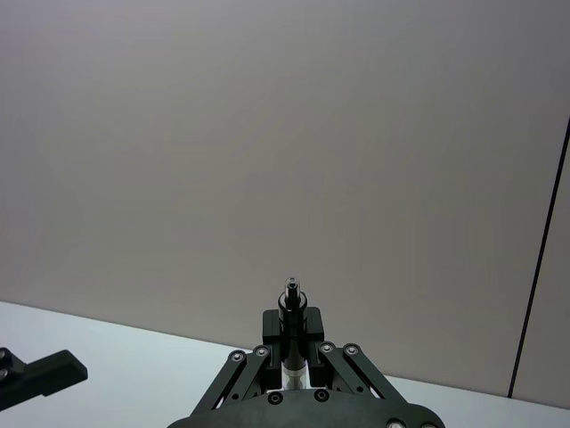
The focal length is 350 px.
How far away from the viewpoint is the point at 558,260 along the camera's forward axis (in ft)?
1.308

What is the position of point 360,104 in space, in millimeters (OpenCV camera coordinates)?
(91, -128, 408)

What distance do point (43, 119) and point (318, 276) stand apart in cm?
49.6

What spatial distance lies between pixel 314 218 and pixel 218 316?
24.6cm

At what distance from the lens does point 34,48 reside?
0.513 meters

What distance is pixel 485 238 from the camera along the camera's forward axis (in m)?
0.415

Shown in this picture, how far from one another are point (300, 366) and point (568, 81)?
0.389 m

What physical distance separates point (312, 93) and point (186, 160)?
20.3 centimetres

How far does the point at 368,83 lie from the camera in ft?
1.306

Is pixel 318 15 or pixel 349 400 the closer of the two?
pixel 349 400

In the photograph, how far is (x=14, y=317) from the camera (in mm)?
684

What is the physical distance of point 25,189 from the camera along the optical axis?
61.7cm

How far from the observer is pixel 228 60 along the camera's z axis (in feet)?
1.433

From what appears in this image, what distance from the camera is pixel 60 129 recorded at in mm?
550

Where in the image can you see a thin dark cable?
(537, 269)

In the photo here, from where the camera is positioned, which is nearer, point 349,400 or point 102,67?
point 349,400

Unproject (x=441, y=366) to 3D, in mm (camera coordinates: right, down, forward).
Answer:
(224, 215, 490)
